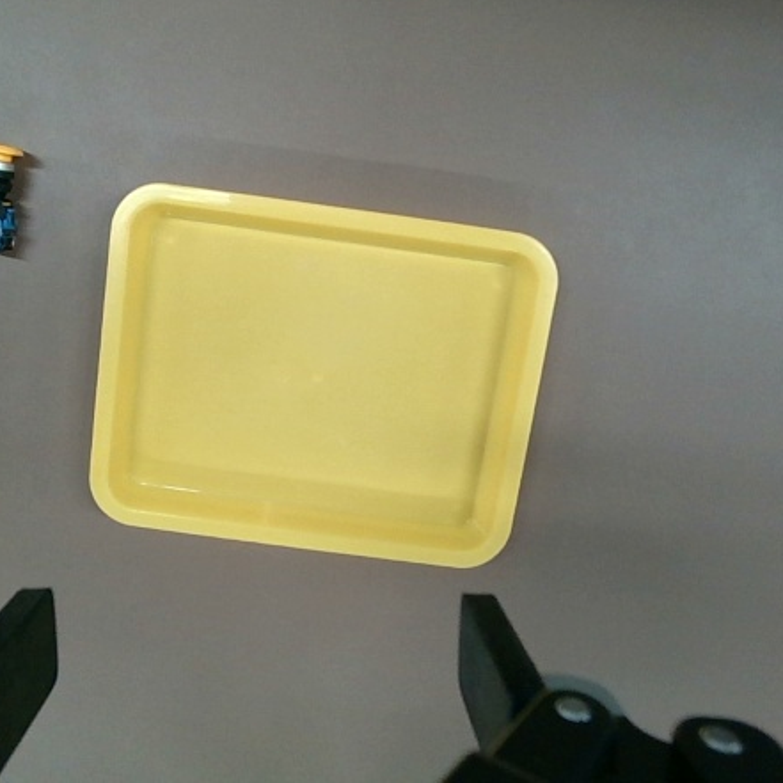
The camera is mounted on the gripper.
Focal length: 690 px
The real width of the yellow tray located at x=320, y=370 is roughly 333 mm.
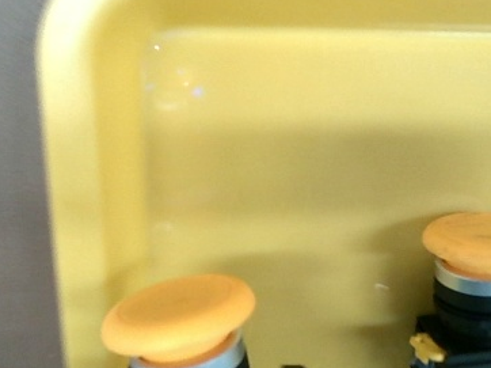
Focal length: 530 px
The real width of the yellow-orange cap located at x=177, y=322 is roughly 39 mm.
